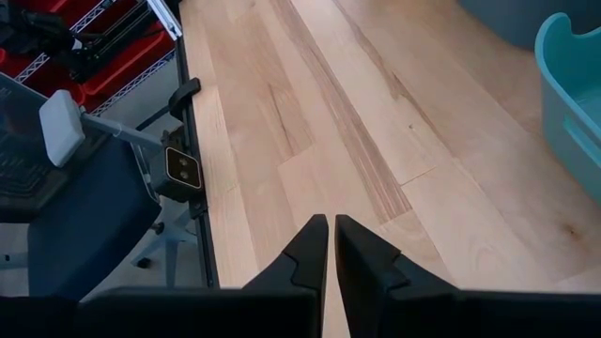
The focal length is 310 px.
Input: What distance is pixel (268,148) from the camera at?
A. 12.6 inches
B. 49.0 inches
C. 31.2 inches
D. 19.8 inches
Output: A.
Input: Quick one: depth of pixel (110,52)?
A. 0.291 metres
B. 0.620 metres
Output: B.
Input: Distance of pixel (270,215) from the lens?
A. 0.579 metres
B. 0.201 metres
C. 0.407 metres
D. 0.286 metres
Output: D.
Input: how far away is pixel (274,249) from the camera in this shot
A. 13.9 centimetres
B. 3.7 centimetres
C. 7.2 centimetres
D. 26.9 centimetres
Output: D.
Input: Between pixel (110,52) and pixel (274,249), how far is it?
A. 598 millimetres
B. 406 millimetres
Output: A.
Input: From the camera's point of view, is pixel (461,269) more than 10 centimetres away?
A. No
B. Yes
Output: B.
